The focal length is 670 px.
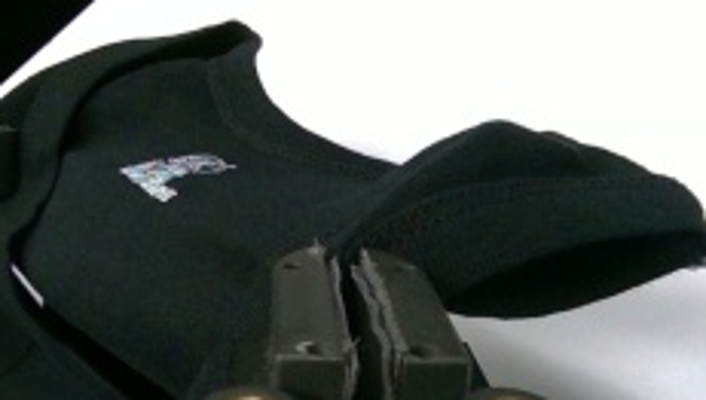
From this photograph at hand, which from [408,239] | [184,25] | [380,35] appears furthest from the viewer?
[184,25]

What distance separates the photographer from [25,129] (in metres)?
0.206

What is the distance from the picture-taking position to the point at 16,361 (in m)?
0.278

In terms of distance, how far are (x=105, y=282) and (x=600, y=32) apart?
0.237m

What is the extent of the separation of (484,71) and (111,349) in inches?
8.41

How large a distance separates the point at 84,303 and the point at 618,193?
0.417ft

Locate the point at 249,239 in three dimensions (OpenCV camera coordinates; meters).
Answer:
(-0.023, 0.009, 0.142)

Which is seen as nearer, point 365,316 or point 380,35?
point 365,316

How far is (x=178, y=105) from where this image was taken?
20.3 centimetres

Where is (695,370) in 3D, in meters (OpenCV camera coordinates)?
(0.093, 0.047, 0.191)

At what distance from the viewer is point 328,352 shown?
7.5cm

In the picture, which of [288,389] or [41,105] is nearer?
[288,389]

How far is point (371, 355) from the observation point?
82 millimetres

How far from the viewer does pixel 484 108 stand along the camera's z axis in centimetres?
29.4

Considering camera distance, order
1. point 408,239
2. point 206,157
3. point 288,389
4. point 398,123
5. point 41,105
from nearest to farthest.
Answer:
point 288,389, point 408,239, point 206,157, point 41,105, point 398,123

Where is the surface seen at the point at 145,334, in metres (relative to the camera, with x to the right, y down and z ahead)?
(-0.048, 0.031, 0.148)

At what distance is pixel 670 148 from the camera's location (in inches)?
9.75

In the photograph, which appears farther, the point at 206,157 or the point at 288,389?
the point at 206,157

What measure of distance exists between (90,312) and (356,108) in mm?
190

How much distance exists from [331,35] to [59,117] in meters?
0.202

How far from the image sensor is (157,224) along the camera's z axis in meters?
0.162

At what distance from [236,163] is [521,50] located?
0.179 metres

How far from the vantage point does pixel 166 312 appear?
0.142m
